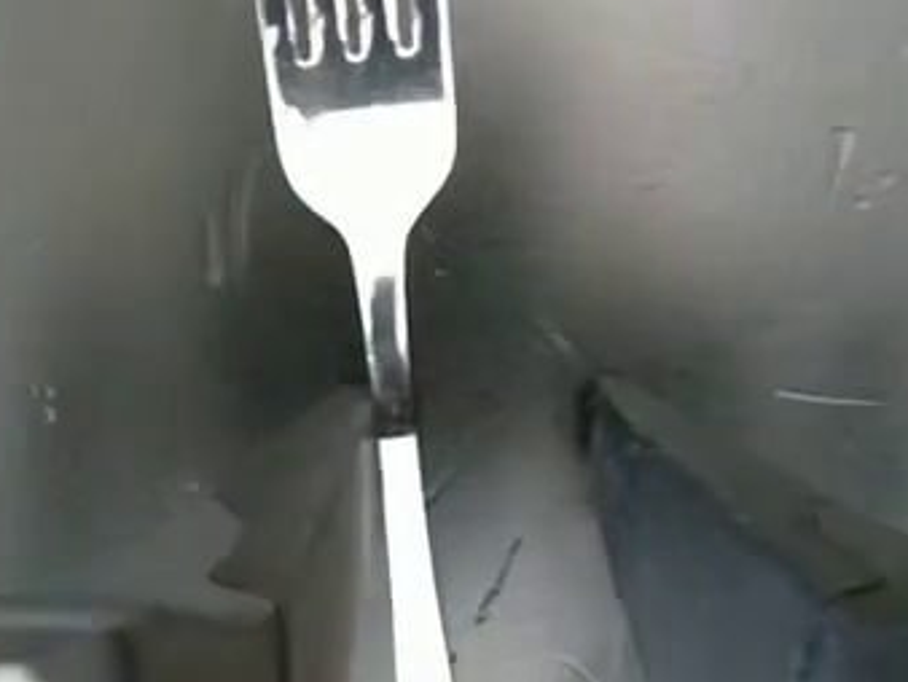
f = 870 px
### please estimate depth for the silver fork @ (350,38)
I need it in millimeters. Say it as you would aloud.
one hundred three millimetres

### how far left or right do the fingers have to go to be in line with the silver fork @ (350,38)
I need it in millimeters. Say it as you would aloud.
left: sixteen millimetres

